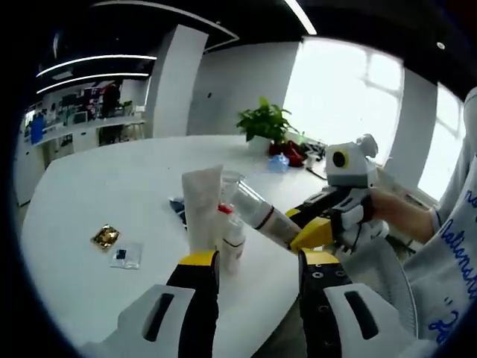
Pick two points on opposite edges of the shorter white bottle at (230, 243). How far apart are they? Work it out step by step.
Actual span: about 3.2 cm
Edge pixels: (222, 241), (243, 247)
Apparent span = sqrt((243 - 222)^2 + (247 - 241)^2) = 22 px
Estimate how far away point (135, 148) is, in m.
0.677
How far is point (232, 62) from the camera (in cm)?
239.7
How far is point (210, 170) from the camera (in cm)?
17.4
